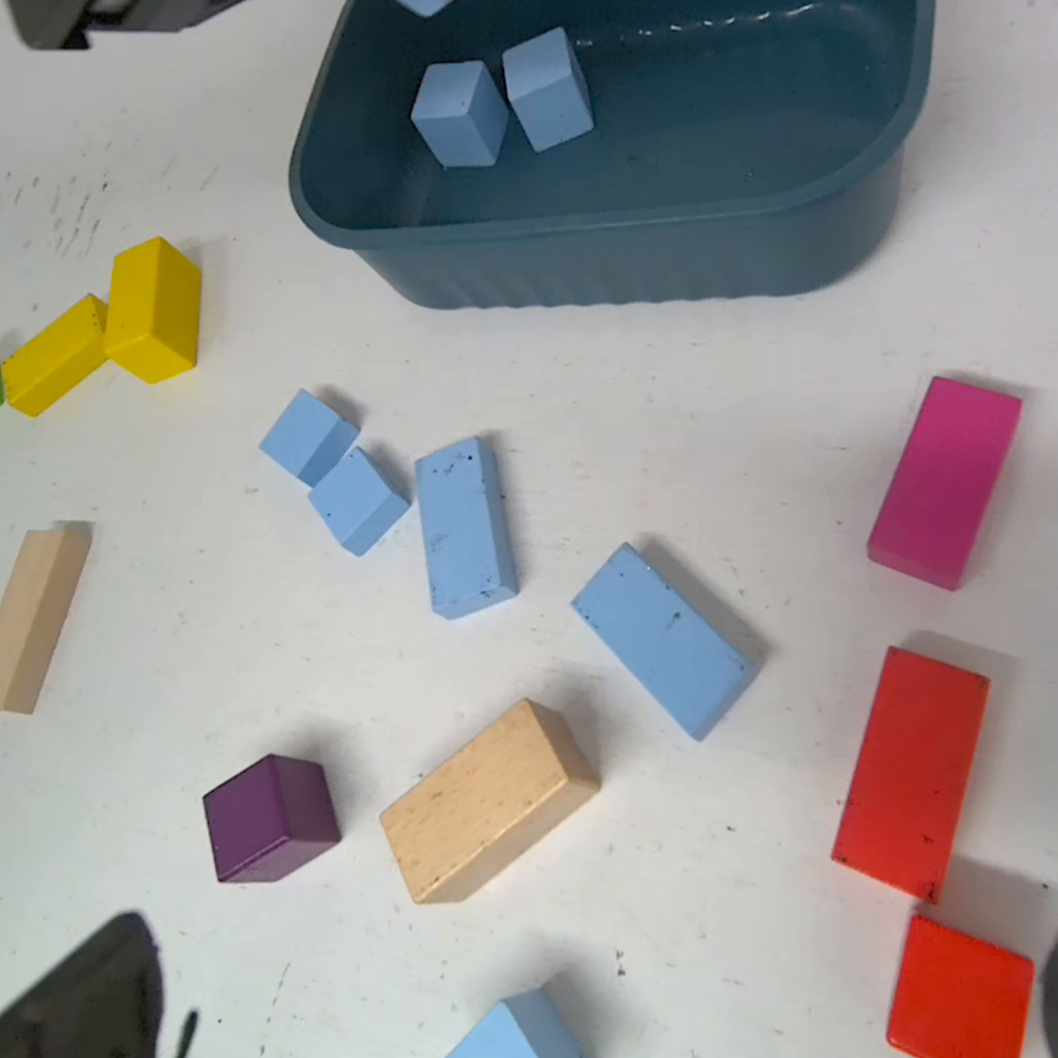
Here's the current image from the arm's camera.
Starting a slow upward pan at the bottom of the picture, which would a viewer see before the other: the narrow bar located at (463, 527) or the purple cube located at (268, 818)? the purple cube
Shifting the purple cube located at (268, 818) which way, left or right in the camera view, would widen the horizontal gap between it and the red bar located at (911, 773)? left
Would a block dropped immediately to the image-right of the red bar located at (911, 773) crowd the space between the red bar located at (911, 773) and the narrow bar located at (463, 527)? no
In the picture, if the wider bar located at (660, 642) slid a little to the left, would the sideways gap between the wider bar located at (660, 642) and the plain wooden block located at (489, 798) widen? no
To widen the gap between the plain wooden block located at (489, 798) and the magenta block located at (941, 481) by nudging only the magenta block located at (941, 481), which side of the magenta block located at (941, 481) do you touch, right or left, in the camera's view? left
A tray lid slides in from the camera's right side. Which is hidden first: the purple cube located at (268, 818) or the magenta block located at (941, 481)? the magenta block
